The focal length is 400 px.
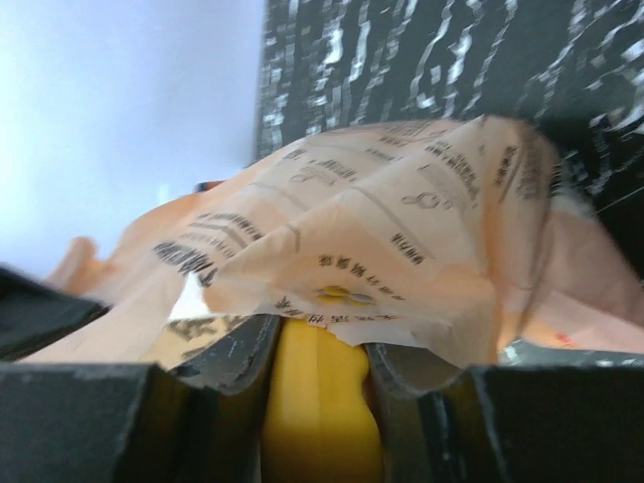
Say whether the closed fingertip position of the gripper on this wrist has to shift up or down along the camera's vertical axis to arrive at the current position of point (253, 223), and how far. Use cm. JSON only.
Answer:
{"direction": "up", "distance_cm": 2.8}

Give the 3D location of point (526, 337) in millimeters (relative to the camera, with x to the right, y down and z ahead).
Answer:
(102, 46, 198)

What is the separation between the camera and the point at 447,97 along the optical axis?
0.274 m

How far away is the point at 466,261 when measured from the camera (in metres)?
0.133

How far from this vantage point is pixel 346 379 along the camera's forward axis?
82 mm

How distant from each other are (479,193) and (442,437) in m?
0.115

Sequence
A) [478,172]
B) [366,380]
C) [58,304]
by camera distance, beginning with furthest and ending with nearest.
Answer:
[58,304]
[478,172]
[366,380]

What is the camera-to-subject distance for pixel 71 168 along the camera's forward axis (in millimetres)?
668

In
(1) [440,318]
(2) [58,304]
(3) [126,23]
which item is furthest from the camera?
(3) [126,23]

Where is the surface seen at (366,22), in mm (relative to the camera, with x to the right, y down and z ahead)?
(37, -200, 350)

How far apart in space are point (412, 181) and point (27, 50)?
64.3cm

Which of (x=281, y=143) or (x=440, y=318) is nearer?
(x=440, y=318)

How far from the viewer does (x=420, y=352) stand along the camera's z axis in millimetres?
85

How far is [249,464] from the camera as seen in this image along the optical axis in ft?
0.232

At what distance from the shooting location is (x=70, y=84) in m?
0.580

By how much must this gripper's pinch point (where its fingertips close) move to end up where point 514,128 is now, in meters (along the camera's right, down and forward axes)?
(0.077, -0.066, 0.006)

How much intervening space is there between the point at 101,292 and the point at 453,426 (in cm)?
19.9

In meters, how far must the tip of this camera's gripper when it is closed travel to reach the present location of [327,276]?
0.028

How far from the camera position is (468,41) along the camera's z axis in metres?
0.250

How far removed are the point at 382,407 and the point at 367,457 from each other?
0.011 meters

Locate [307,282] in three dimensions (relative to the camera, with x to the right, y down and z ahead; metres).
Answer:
(-0.006, 0.011, 0.122)

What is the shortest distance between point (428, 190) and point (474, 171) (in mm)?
24

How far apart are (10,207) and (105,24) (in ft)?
1.204

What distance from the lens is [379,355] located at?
0.083m

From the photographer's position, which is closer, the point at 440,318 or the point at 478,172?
the point at 440,318

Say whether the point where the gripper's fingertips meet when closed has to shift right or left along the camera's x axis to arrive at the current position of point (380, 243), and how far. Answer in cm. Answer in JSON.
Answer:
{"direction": "right", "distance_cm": 1.9}

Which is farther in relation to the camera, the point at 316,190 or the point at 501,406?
the point at 316,190
